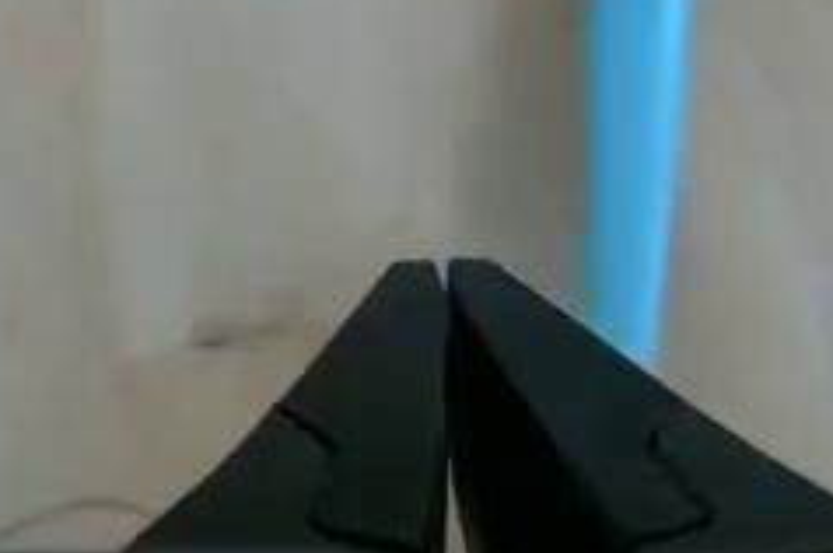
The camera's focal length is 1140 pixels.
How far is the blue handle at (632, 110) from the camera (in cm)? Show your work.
Physical span ≈ 1.3 cm
Endpoints: (591, 110), (685, 112)
Span in pixels = sqrt((685 - 591)^2 + (112 - 110)^2) = 94 px
Depth = focal length * physical span / span in pixels = 1140 * 1.3 / 94 = 15.8 cm
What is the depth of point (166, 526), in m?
0.062
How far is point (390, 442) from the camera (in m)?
0.070
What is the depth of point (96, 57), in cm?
17.6
